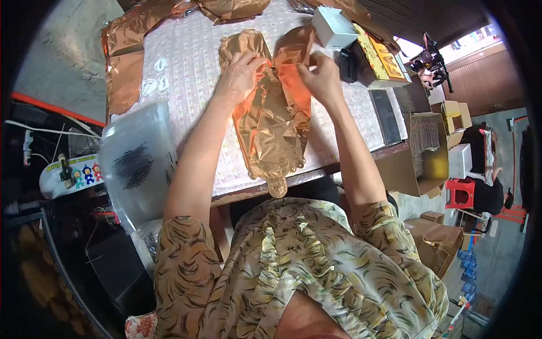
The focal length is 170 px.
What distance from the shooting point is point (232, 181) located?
0.368 m

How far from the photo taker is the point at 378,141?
0.405m

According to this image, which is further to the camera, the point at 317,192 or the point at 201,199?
the point at 317,192

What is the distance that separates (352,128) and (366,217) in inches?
6.70

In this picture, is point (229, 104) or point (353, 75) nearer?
point (229, 104)

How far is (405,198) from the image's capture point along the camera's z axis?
1.227 m

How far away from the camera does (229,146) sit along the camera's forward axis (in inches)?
14.69

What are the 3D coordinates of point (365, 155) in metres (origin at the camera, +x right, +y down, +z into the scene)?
(0.182, -0.025, 0.284)

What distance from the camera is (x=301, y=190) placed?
1.700ft

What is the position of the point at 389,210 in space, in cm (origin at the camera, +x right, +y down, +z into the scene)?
(22.9, 7.7, 26.2)

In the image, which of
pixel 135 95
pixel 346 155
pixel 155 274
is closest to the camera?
pixel 155 274

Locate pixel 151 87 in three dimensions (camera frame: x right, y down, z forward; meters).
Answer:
(-0.305, -0.214, 0.347)

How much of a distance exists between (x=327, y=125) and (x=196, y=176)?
31.3 centimetres

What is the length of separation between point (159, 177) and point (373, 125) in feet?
1.806

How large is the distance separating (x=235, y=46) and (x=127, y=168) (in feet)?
1.348

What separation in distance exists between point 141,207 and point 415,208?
2.023 meters

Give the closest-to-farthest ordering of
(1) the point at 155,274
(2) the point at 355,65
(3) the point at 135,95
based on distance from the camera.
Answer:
(1) the point at 155,274 → (3) the point at 135,95 → (2) the point at 355,65

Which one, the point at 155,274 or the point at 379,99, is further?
the point at 379,99

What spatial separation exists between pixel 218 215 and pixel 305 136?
0.805m

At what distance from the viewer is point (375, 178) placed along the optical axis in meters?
0.282

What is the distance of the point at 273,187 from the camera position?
0.368 meters

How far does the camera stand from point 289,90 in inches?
14.81

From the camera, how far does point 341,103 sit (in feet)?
0.887
